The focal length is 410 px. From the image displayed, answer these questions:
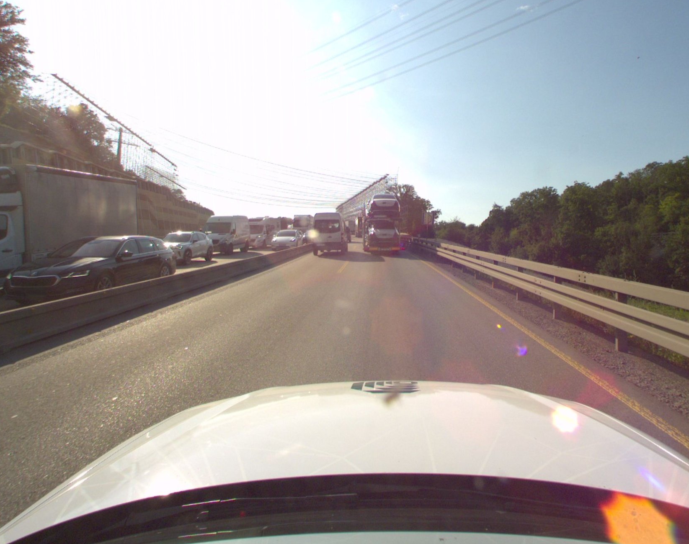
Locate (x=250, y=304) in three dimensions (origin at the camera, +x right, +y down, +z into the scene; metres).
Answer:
(-1.91, 0.63, 8.75)

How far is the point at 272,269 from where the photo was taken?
16.8 m

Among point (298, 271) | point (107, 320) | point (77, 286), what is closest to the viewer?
point (107, 320)

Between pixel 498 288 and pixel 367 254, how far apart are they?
1414cm

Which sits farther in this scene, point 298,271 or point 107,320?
point 298,271

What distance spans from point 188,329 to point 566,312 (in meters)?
6.71

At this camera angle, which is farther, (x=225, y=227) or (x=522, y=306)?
(x=225, y=227)

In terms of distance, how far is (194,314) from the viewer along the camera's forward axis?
8.04 m

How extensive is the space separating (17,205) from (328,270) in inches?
364

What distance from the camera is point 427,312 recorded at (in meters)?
7.50

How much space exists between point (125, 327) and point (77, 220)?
779cm

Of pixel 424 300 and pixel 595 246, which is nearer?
pixel 424 300

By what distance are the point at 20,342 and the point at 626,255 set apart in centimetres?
7992

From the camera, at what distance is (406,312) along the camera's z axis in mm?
7675

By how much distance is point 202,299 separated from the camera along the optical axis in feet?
31.7

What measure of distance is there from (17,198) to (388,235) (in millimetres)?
17073

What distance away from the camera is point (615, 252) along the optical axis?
7362 centimetres

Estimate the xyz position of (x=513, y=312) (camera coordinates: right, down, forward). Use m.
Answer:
(3.14, 0.73, 7.35)

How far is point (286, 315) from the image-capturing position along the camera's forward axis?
759cm

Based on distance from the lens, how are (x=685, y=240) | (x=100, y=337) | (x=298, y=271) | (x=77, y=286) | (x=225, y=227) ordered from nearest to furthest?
(x=100, y=337) < (x=77, y=286) < (x=298, y=271) < (x=225, y=227) < (x=685, y=240)

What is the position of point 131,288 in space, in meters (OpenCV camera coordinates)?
(-4.14, 0.29, 8.47)

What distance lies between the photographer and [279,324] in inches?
273

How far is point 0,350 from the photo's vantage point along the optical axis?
5.61 m
